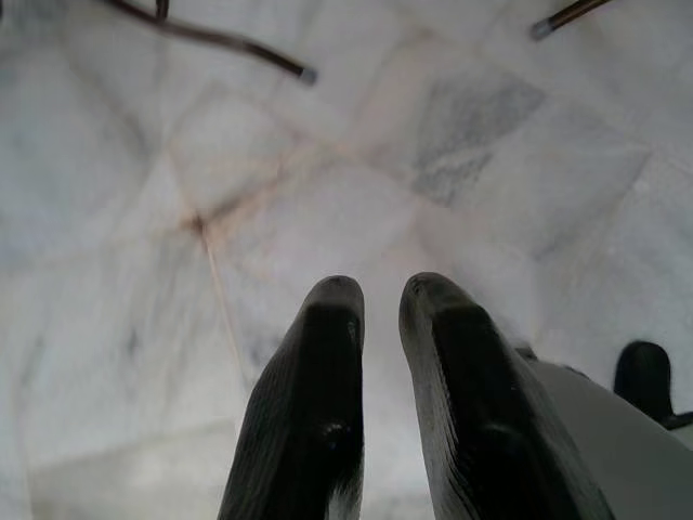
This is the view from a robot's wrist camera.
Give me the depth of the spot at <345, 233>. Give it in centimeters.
70.5 cm
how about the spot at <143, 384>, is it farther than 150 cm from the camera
no
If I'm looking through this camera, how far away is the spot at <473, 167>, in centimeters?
70.3 cm
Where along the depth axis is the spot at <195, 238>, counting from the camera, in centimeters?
72.8 cm
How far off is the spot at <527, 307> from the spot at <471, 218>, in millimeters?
160 mm
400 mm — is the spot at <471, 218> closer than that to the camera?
no
